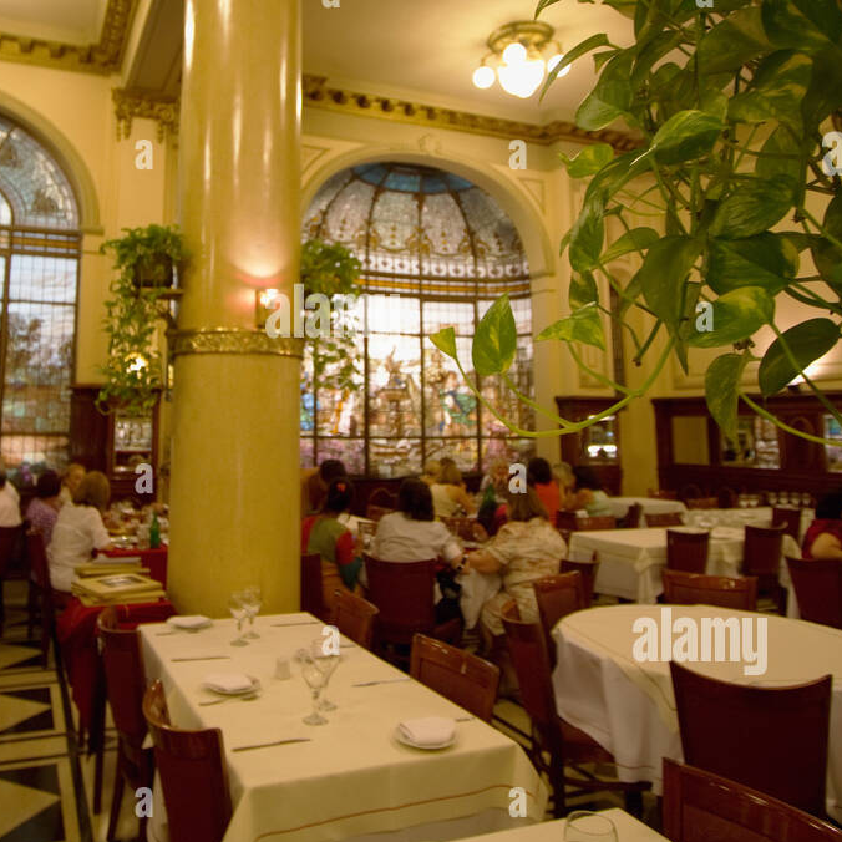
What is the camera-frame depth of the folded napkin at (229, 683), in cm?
246.5
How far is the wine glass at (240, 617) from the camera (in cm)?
315.4
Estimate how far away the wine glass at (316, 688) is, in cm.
231.8
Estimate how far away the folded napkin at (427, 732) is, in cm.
206.8
